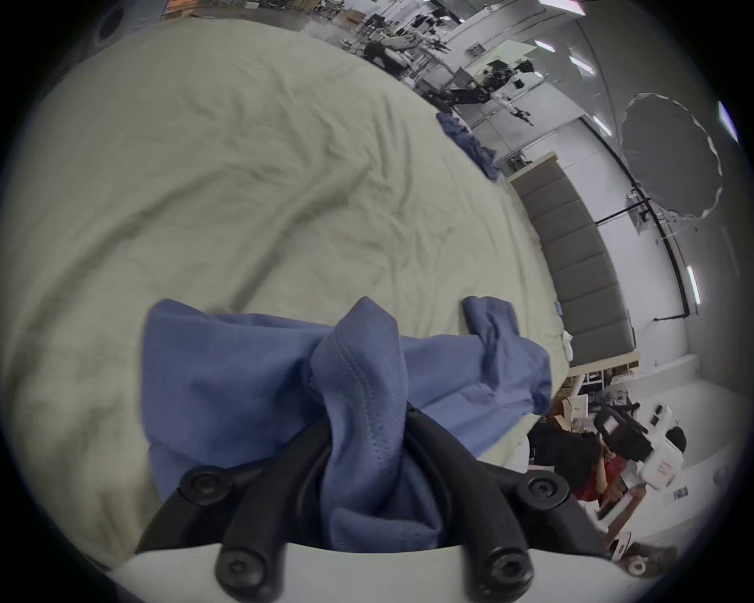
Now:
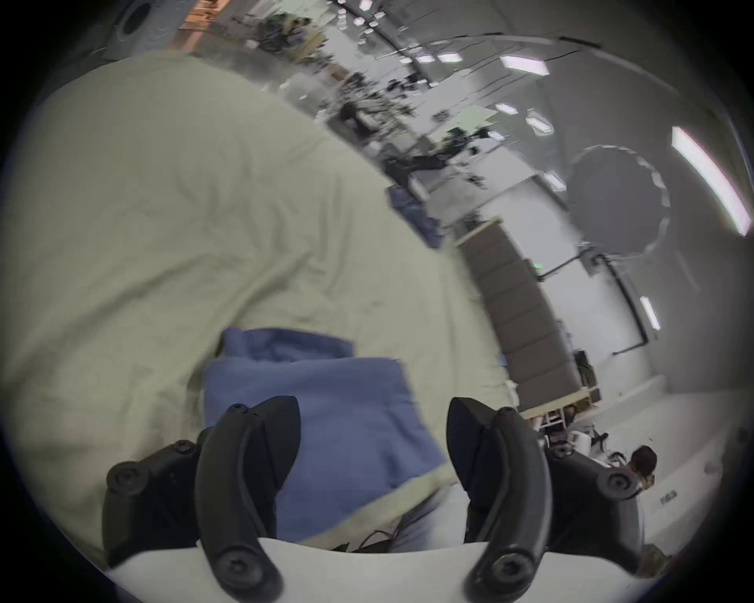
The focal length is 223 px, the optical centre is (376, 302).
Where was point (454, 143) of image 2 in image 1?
[495, 76]
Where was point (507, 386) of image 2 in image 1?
[564, 337]
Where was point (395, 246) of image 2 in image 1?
[458, 171]
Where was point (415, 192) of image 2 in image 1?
[461, 123]
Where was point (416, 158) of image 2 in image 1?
[455, 92]
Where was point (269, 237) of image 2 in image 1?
[317, 146]
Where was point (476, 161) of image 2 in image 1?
[521, 96]
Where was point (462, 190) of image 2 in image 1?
[507, 127]
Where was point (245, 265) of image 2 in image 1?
[288, 177]
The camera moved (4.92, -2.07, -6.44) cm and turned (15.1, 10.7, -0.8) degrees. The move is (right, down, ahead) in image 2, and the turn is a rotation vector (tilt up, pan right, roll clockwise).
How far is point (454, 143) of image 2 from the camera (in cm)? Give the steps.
Match in image 1: (495, 76)
Lens distortion: too large to triangulate
Depth ≈ 215.4 cm
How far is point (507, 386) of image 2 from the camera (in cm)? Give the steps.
Match in image 1: (564, 337)
Lens distortion: too large to triangulate
Depth ≈ 83.6 cm
